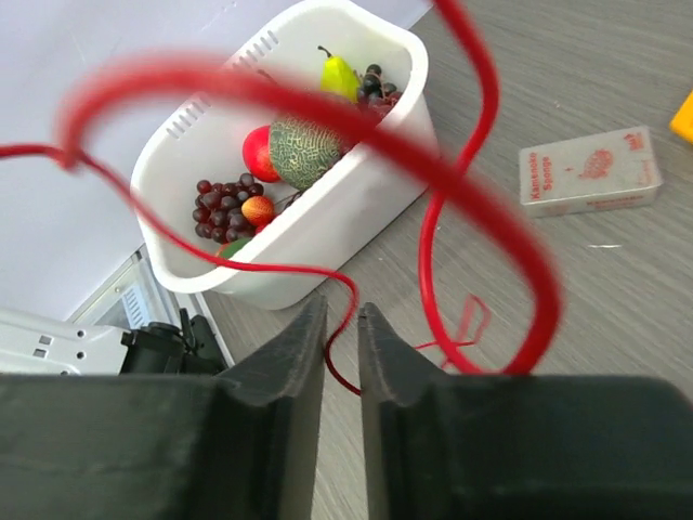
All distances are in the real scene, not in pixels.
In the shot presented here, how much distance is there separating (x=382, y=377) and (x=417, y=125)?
349 mm

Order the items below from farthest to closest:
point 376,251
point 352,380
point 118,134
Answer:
point 118,134 → point 376,251 → point 352,380

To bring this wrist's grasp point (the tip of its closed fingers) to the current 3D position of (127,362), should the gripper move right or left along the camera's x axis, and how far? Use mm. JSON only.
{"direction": "left", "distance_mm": 203}

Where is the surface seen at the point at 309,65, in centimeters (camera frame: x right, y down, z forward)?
(-5.1, -25.2, 54.9)

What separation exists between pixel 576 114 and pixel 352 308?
318 mm

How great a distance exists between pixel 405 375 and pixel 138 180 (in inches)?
20.69

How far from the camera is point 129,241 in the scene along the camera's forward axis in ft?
2.266

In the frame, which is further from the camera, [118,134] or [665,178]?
[118,134]

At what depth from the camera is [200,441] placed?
3.4 cm

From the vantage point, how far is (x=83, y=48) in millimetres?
500

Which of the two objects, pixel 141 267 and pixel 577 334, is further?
pixel 141 267

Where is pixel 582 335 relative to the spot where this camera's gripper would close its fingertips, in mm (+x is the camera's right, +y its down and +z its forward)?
(203, 47, 210)

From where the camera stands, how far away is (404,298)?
0.451 meters

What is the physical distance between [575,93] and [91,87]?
578 millimetres

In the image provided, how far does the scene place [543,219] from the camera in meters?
0.417

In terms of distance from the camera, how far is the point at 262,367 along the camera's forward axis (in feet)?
0.281

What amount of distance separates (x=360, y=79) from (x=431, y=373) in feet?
1.633

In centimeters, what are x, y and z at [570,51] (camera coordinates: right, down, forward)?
(25.6, -24.0, 48.4)

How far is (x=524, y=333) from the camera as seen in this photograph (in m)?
0.381

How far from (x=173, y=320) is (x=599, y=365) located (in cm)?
51.8

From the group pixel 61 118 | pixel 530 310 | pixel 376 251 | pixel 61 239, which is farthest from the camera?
pixel 61 239

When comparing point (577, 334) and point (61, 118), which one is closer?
point (577, 334)

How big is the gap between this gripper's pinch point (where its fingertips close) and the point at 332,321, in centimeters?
33.5

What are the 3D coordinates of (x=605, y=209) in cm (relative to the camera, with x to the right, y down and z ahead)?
(23.9, -4.6, 39.0)

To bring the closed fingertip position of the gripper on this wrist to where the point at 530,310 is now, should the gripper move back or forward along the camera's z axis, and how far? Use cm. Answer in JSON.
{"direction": "forward", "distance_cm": 23.8}

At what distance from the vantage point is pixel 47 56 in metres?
0.487

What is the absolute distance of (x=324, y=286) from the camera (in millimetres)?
503
